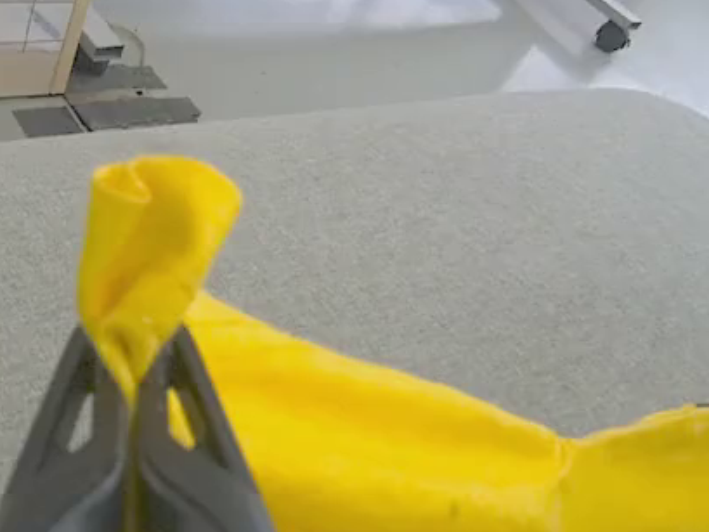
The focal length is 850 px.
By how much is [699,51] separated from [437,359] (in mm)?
1835

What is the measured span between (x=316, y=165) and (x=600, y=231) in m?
0.168

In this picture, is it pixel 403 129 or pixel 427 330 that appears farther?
pixel 403 129

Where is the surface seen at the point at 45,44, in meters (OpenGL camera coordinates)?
(-0.339, 0.255, -0.907)

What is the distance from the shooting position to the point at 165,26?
3.934 feet

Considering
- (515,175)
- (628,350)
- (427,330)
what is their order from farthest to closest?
(515,175)
(628,350)
(427,330)

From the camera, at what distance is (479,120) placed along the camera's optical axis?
23.17 inches

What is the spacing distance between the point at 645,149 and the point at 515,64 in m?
0.967

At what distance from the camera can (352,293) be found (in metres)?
0.383

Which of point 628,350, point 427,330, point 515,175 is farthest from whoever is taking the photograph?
point 515,175

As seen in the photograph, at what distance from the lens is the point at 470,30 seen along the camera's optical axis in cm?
160.1

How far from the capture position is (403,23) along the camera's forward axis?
5.018 ft

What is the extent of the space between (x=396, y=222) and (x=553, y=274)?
8.4cm

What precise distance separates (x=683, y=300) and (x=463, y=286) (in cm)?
14.3

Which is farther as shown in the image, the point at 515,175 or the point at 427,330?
the point at 515,175

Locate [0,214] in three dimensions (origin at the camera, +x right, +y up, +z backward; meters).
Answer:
(-0.142, 0.023, -0.326)

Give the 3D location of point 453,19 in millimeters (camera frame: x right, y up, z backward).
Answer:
(163, 433, -1603)

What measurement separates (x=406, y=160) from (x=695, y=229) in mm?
190

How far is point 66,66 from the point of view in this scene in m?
0.949

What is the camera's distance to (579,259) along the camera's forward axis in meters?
0.488

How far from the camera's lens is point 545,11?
1.794 meters

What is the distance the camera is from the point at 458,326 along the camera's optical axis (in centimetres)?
39.7
